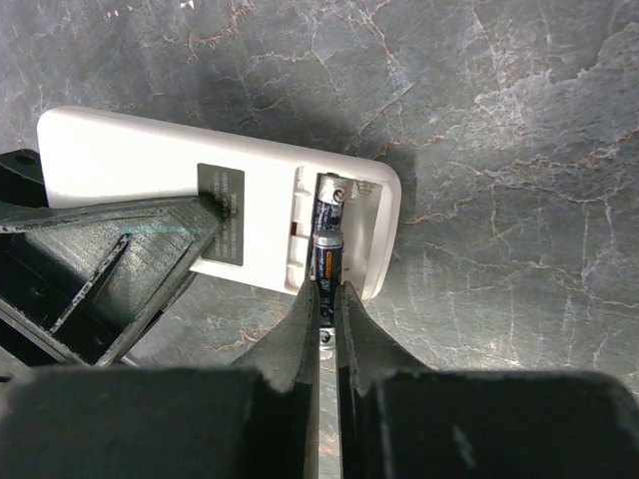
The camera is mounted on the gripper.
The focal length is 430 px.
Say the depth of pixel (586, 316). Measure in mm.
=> I'd say 124 mm.
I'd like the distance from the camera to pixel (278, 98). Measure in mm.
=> Depth: 167 mm.
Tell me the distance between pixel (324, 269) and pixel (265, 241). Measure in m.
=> About 0.026 m apart.
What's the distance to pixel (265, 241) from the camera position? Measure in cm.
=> 15.2 cm from the camera.
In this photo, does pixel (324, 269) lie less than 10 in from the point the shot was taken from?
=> yes
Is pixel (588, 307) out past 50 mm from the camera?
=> yes
